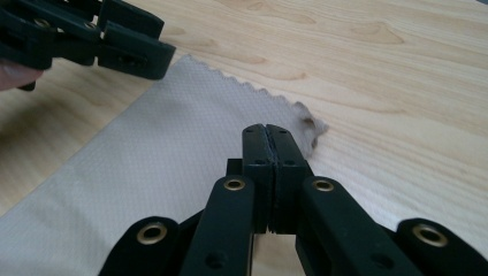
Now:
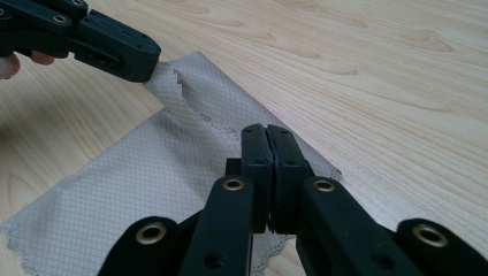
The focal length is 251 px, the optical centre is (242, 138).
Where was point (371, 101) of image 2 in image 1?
[320, 108]
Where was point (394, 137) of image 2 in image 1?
[346, 148]
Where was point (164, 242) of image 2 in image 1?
on the gripper
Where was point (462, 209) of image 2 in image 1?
hidden
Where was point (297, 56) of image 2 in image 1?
[241, 63]
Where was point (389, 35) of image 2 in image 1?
[338, 30]
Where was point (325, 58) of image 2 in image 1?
[271, 62]
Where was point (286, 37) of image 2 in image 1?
[229, 42]
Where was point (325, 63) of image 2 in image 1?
[271, 69]
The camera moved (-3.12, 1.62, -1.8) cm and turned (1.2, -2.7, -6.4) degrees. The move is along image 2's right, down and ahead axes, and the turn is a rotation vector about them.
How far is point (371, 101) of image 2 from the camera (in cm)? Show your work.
In image 1: (320, 108)
Lens distortion: small
Without the rotation = (320, 108) rotated by (-1.2, 2.7, 6.4) degrees = (336, 123)
Shift in x = 336 - 371 = -35 px
Pixels from centre = 336 - 242 = 94 px
Depth = (focal length × move right - pixels from centre × move ahead) / shift = (251 × (-3.12) - 94 × (-1.8)) / (-35) = (-783.12 - (-169.2)) / (-35) = -613.92 / (-35) = 17.5 cm
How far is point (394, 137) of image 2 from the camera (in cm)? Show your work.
In image 1: (346, 148)
Lens distortion: small
Without the rotation = (346, 148) rotated by (-1.2, 2.7, 6.4) degrees = (358, 166)
Shift in x = 358 - 394 = -36 px
Pixels from centre = 358 - 242 = 116 px
Depth = (focal length × move right - pixels from centre × move ahead) / shift = (251 × (-3.12) - 116 × (-1.8)) / (-36) = (-783.12 - (-208.8)) / (-36) = -574.32 / (-36) = 16.0 cm
